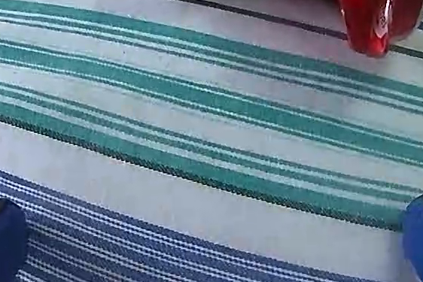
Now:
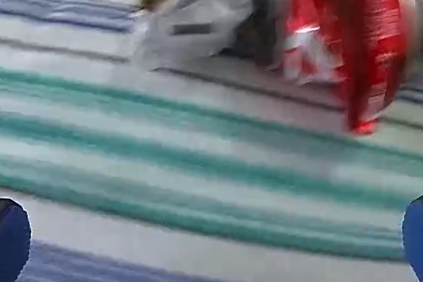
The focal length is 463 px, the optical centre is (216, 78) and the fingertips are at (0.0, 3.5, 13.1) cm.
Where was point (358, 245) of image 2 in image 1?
[366, 205]
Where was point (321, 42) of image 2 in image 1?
out of view
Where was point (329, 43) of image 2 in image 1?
out of view
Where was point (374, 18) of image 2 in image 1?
out of view
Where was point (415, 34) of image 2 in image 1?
out of view
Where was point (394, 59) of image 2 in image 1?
out of view
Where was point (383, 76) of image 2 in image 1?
out of view
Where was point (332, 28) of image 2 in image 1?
out of view
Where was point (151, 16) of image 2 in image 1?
out of view
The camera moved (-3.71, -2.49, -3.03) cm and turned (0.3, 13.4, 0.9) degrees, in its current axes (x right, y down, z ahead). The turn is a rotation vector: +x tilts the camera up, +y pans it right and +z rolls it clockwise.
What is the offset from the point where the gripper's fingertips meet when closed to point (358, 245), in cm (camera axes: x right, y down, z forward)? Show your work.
In image 1: (366, 205)
Lens distortion: large, but it has little effect on this depth
With the camera's turn undone = (366, 205) rotated by (-0.3, -13.4, -0.9) degrees = (255, 200)
Shift in x = 255 - 358 = -103 px
Pixels from centre = 255 - 216 = 39 px
Depth = (focal length × move right - pixels from centre × move ahead) / shift = (463 × (-3.71) - 39 × (-3.03)) / (-103) = (-1717.73 - (-118.17)) / (-103) = -1599.56 / (-103) = 15.5 cm
Right of the camera ≈ 5.2 cm
Down from the camera ≈ 6.1 cm
Offset = (right, down, depth) - fingertips = (5.2, 6.1, 15.5) - (0.0, 3.5, 13.1) = (5.2, 2.6, 2.4) cm
If I closed now, would that point be between the fingertips? no
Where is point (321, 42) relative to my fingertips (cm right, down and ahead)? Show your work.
In image 1: out of view, so can't triangulate
Estimated depth ≈ 14.6 cm
Right of the camera = (x - centre x) × depth / focal length = (321 - 216) × 14.6 / 463 = 3.3 cm
Down from the camera = (y - centre y) × depth / focal length = (42 - 78) × 14.6 / 463 = -1.1 cm
Offset = (right, down, depth) - fingertips = (3.3, -1.1, 14.6) - (0.0, 3.5, 13.1) = (3.3, -4.6, 1.5) cm
If I closed now, would that point be between the fingertips? no
